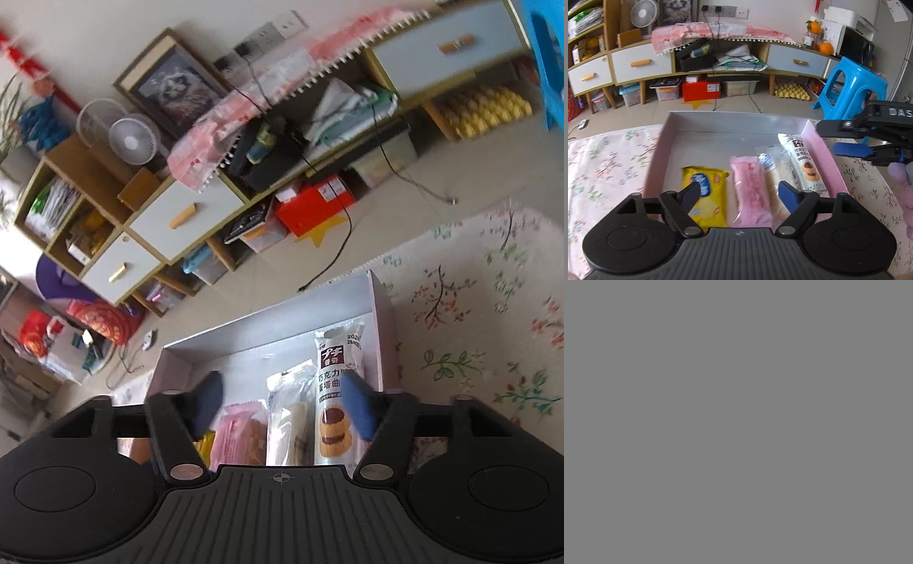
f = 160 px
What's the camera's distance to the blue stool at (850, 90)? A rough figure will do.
It's roughly 64 cm from the lens.
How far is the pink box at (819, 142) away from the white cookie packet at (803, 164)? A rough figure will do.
Somewhere around 6 cm.
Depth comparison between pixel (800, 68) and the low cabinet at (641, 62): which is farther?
Probably pixel (800, 68).
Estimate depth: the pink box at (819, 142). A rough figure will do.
It's 24 cm away.
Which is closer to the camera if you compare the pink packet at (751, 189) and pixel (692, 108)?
Going with the pink packet at (751, 189).
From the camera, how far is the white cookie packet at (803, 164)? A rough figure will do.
22 cm from the camera.
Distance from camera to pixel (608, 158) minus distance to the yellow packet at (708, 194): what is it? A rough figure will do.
About 3 cm further away.
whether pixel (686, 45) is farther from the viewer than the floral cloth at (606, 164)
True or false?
true
